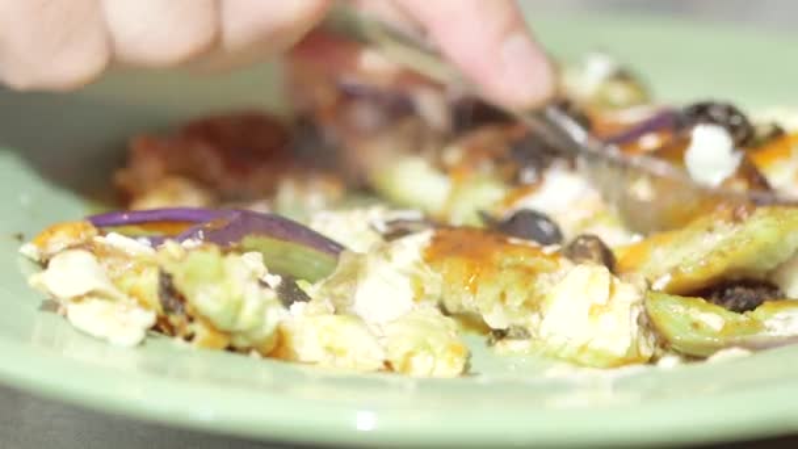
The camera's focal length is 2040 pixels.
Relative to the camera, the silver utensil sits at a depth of 51.8 cm.
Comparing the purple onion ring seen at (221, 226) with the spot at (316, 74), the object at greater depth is the spot at (316, 74).
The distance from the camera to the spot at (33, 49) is 46.4 cm.
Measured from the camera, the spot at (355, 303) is 43.8 cm away.
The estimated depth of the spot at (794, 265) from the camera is 45.1 cm.
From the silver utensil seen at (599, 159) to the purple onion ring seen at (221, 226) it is 11.8 cm.
